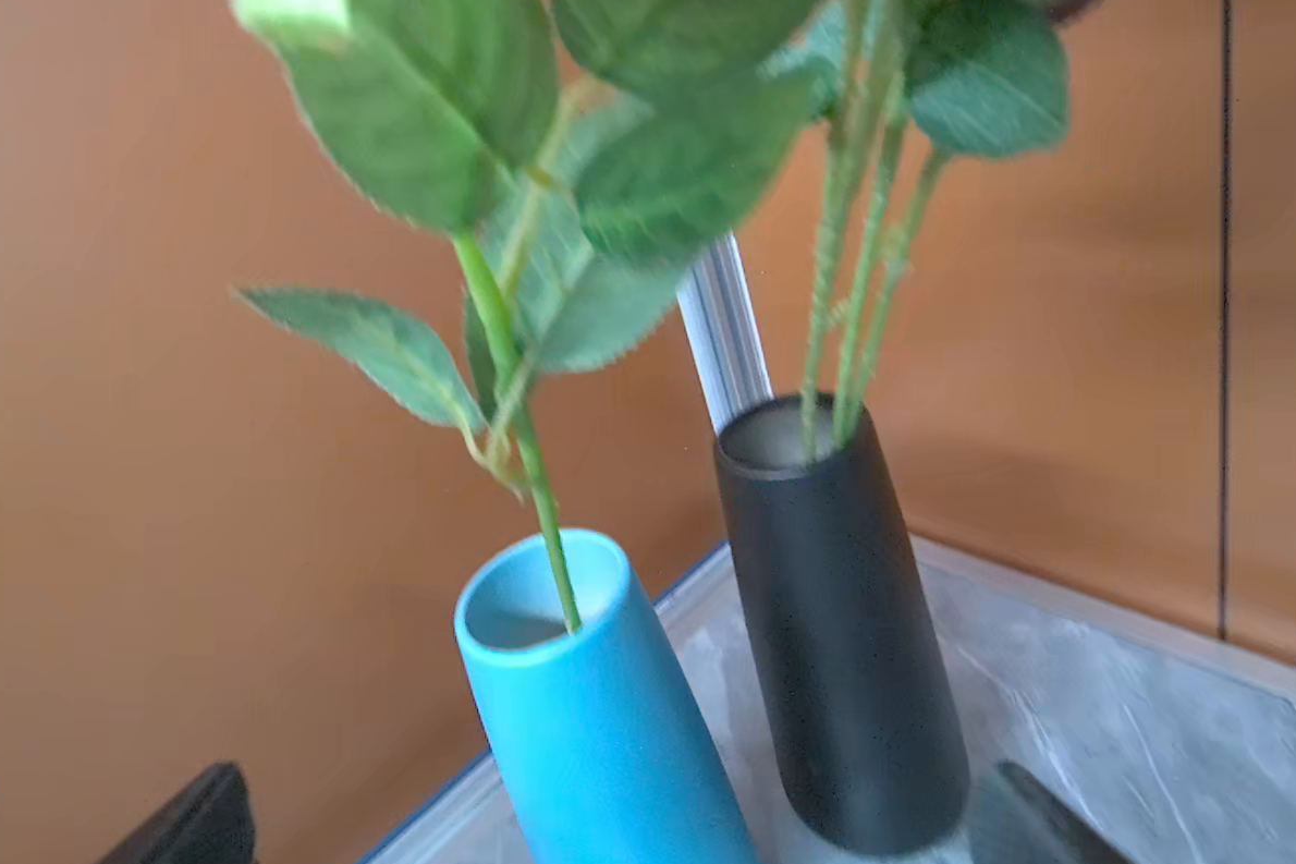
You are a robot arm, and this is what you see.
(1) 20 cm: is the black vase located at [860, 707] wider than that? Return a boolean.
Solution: False
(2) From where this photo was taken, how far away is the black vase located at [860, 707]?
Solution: Approx. 33.7 cm.
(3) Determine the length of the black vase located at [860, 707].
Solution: Approx. 21.9 cm.
